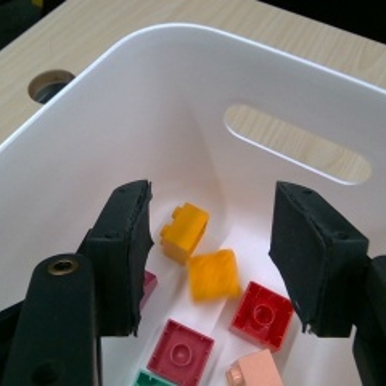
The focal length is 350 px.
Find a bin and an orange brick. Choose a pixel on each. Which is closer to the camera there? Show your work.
Bin: at (84, 137), depth ≈ 16.5 cm
Orange brick: at (212, 274), depth ≈ 23.2 cm
Comparison: 16.5 < 23.2
Answer: bin
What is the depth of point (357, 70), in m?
0.38
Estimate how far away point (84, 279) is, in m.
0.06
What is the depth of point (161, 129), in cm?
21.3
